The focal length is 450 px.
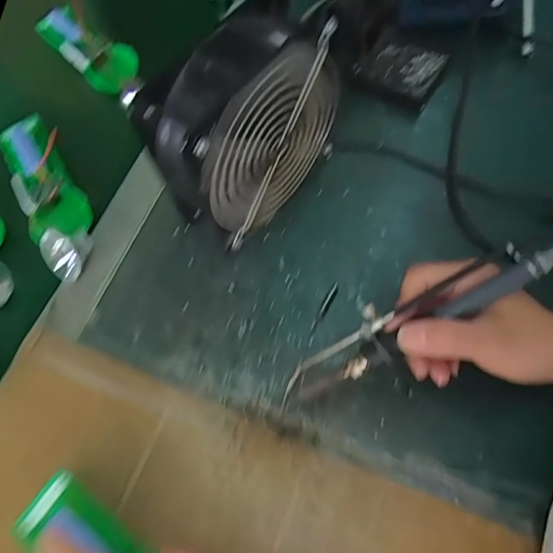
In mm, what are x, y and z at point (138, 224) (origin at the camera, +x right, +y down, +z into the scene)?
(-118, -44, 379)

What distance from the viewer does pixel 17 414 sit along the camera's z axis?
331 millimetres

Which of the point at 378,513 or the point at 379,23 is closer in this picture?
the point at 378,513

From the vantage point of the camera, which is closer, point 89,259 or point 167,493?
point 167,493

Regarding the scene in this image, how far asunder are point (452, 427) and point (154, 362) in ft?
0.727

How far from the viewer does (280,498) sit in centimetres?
30.3

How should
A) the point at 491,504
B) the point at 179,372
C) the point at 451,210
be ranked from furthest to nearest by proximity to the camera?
1. the point at 451,210
2. the point at 179,372
3. the point at 491,504

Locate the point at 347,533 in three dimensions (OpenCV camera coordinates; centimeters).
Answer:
(4.6, 16.7, 29.3)

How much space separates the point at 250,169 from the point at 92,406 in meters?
0.211

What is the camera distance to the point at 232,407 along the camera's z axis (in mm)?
329

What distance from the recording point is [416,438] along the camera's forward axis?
31.6 centimetres

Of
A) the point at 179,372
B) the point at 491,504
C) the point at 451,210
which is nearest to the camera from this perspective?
the point at 491,504

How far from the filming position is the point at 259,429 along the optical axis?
1.055 ft

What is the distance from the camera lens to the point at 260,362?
34.2 centimetres

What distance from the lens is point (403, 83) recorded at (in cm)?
40.7

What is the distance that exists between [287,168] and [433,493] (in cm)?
25.3

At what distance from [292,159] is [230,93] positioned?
0.098 meters

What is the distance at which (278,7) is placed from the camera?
28.1cm

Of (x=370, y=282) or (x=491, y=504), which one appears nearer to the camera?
(x=491, y=504)

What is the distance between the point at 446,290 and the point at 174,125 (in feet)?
0.642

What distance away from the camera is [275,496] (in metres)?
0.304

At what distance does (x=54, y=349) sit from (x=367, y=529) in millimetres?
261

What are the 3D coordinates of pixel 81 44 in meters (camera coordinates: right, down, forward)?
(-0.185, -0.219, 0.420)
